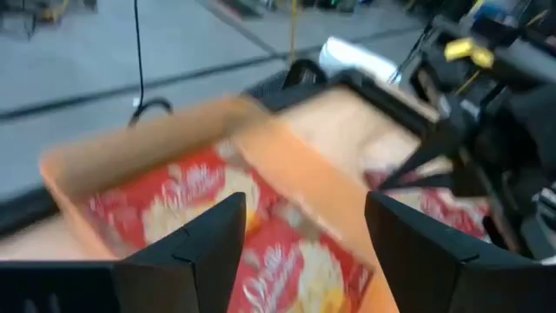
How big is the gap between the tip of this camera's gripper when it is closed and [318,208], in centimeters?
17.7

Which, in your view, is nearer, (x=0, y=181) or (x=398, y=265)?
(x=398, y=265)

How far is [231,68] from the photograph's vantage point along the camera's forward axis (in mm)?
2214

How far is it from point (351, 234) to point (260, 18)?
3.38 m

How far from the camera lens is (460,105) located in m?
0.23

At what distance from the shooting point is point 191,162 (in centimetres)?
26.6

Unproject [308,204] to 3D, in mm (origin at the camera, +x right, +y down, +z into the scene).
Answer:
(29, 46, 287)

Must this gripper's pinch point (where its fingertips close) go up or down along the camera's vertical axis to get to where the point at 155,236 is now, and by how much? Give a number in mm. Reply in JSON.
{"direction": "down", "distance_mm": 38}

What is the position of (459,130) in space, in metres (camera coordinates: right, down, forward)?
(0.141, -0.023, 0.221)

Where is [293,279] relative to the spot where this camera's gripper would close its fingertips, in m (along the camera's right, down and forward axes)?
(0.000, 0.076, 0.113)

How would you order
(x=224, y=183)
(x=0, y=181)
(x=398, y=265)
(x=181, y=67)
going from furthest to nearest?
(x=181, y=67), (x=0, y=181), (x=224, y=183), (x=398, y=265)

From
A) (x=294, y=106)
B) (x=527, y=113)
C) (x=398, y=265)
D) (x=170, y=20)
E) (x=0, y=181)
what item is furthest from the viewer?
(x=170, y=20)

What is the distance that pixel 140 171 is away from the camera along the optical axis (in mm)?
239

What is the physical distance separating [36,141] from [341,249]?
1.47 m

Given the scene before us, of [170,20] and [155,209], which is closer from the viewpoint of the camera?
[155,209]

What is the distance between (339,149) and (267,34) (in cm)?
286.6

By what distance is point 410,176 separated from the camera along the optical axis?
24.0 centimetres

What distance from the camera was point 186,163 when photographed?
0.26 meters

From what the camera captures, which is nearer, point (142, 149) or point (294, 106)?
point (142, 149)

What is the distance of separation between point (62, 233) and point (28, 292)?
0.21 metres

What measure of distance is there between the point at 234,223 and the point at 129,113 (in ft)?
5.43

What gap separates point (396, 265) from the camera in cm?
8.3

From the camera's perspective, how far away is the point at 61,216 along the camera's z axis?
20.9 centimetres

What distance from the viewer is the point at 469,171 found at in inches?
8.76

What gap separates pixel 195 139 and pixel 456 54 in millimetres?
242

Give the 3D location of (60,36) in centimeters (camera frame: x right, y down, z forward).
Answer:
(-140.1, -77.9, 177.2)

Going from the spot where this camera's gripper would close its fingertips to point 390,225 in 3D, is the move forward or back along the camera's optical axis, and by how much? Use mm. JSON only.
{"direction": "back", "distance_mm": 24}
